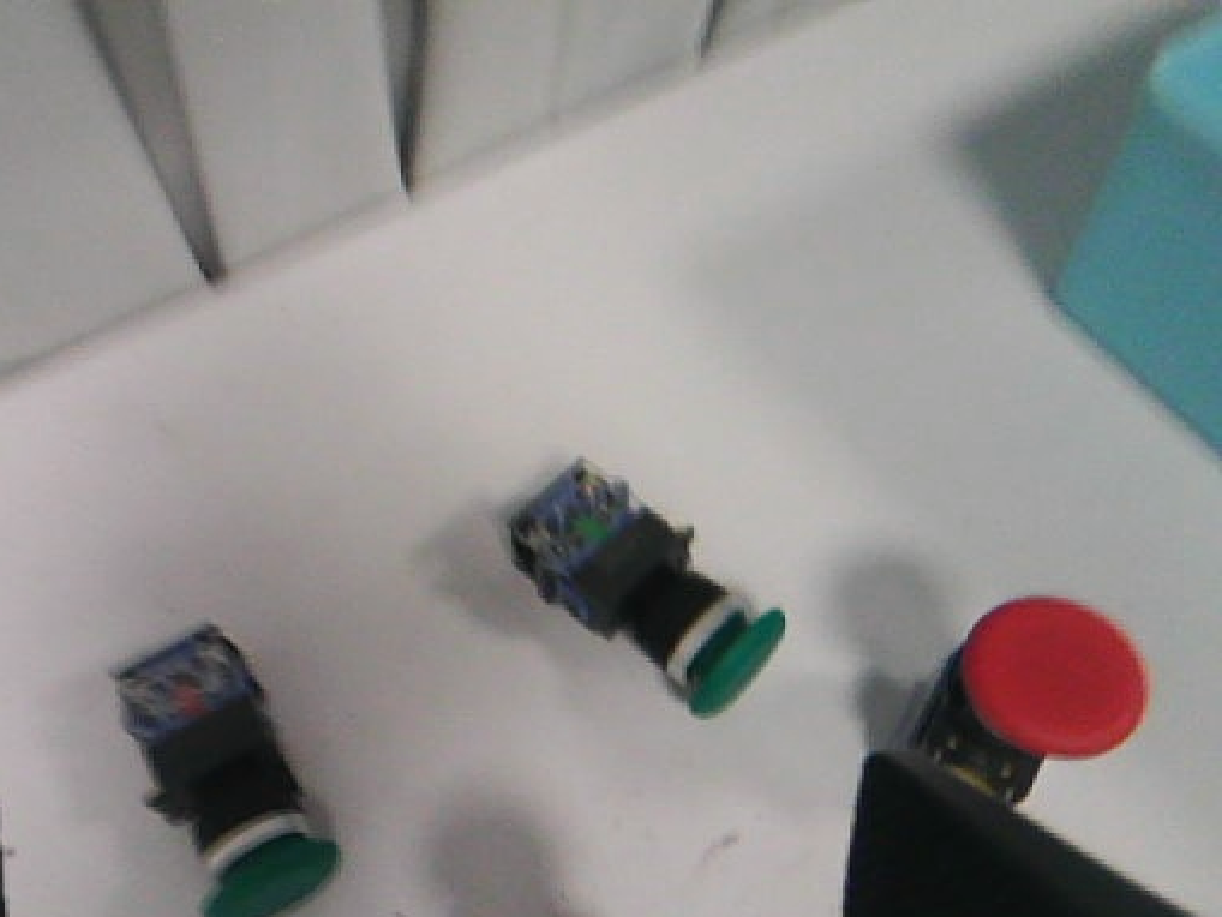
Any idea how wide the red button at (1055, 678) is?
3.9 centimetres
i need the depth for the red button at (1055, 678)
26.6 centimetres
